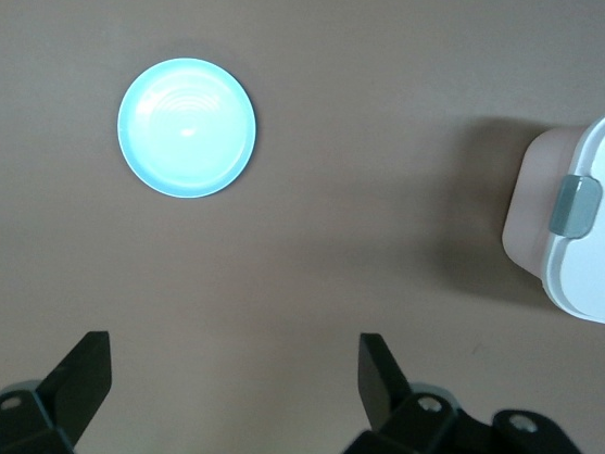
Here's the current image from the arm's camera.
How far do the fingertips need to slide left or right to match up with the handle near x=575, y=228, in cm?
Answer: right by 33.9 cm
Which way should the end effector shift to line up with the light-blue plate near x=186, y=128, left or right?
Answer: left
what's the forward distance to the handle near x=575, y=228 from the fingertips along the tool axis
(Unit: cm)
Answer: 27.4 cm
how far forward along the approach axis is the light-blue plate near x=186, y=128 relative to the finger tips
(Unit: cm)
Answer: 41.9 cm
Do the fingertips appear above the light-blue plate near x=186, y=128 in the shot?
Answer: no
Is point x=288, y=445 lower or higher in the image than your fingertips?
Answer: lower
